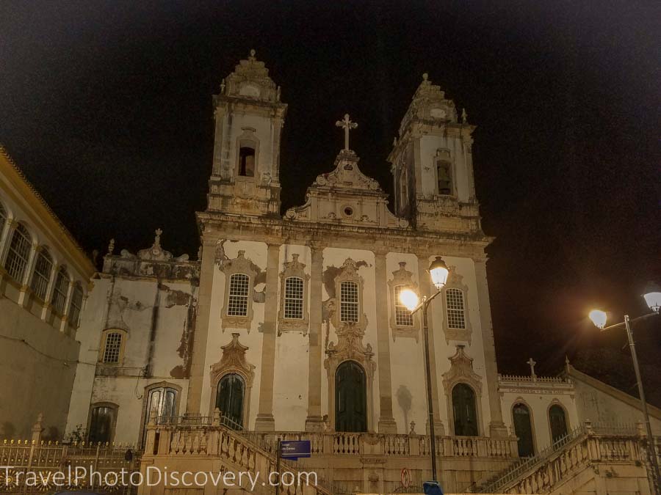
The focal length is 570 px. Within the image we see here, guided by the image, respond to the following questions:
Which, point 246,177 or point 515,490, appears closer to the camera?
point 515,490

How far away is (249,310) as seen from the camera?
22422mm

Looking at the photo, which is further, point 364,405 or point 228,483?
point 364,405

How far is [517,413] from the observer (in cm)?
2483

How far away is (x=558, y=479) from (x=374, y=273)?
1068cm

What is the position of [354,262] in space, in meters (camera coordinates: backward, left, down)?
(-24.11, -1.01, 0.62)

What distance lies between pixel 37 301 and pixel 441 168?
18523 mm

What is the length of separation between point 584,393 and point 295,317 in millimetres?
13654

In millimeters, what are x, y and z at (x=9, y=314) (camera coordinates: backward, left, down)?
(-17734, 10041, 2111)

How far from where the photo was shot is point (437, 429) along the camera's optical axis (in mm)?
21781

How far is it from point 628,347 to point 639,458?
619 inches

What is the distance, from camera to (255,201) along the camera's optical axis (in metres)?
24.6

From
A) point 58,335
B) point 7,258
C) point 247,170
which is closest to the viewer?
point 7,258

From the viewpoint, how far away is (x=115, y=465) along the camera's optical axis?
1453cm

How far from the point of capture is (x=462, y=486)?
64.4 ft

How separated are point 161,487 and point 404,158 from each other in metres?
20.1

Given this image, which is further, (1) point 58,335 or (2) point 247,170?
(2) point 247,170

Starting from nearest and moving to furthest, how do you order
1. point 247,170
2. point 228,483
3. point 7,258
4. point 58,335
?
point 228,483 < point 7,258 < point 58,335 < point 247,170

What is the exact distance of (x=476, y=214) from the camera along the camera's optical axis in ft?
86.0

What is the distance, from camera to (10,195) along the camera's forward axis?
17812 millimetres

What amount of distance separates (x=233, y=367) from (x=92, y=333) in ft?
22.8

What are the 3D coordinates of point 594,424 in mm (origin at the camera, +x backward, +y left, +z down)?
(-25047, -11653, 7812)

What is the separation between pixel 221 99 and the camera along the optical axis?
26156 mm
